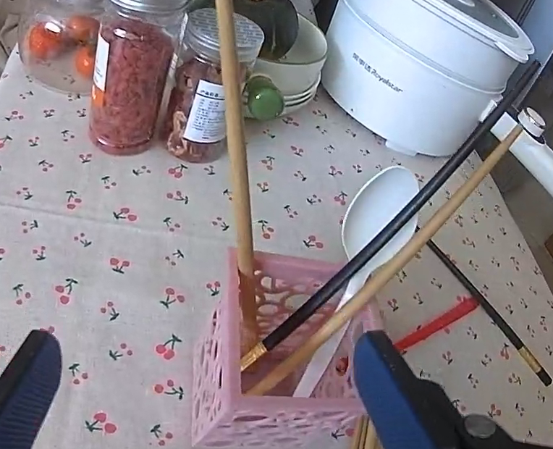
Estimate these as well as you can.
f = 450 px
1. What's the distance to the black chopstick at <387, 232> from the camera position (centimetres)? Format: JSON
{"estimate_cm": 20.2}
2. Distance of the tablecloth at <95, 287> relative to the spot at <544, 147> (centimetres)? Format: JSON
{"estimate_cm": 46.3}
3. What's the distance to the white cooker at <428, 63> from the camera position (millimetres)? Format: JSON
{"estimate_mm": 401}
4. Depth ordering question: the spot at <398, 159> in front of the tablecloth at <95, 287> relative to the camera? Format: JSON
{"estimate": false}
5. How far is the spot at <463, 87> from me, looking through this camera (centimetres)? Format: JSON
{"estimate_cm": 41.1}
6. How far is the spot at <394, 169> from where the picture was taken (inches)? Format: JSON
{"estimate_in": 7.9}
